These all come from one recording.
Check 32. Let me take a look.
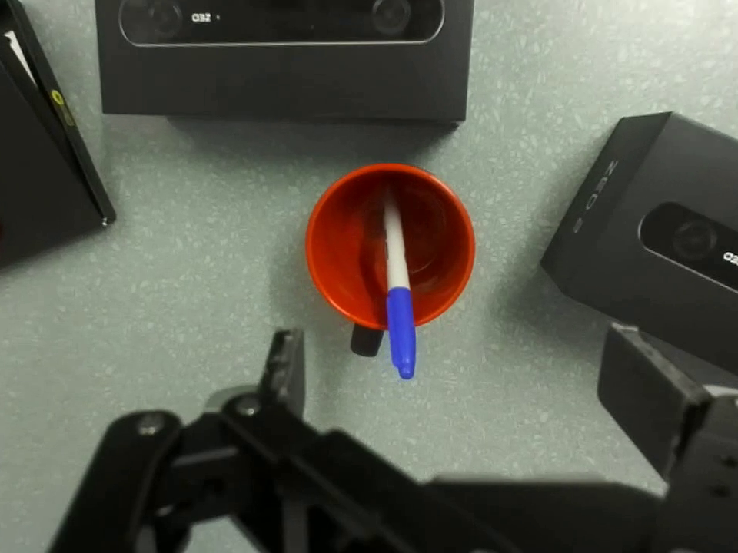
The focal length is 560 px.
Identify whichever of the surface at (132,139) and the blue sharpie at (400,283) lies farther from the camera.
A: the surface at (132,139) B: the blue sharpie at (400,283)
A
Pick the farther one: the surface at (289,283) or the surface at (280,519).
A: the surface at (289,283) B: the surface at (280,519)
A
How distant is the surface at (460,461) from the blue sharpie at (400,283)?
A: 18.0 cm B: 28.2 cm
A
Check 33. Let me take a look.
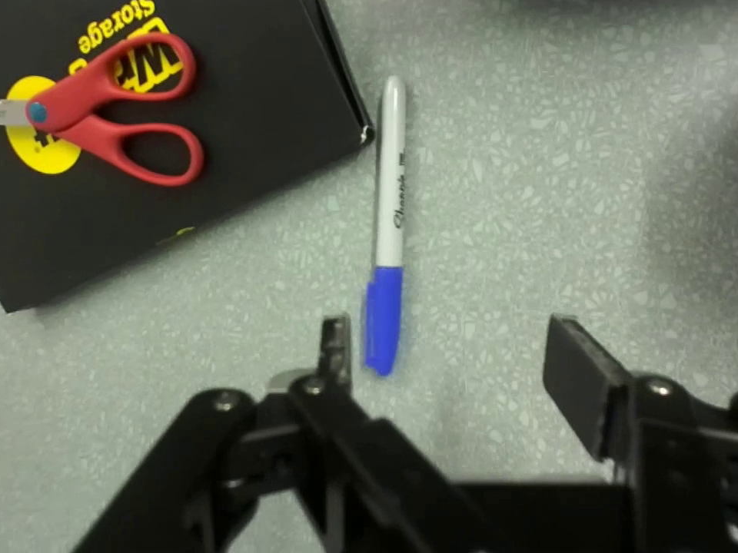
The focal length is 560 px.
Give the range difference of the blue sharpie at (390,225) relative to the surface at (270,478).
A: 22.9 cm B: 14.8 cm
B
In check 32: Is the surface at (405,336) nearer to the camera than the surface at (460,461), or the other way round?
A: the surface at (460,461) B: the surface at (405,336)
B
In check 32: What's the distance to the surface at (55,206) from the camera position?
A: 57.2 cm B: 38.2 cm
B
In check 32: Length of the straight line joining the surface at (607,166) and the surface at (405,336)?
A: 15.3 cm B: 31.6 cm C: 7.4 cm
A
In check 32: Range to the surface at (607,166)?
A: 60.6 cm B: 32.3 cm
B
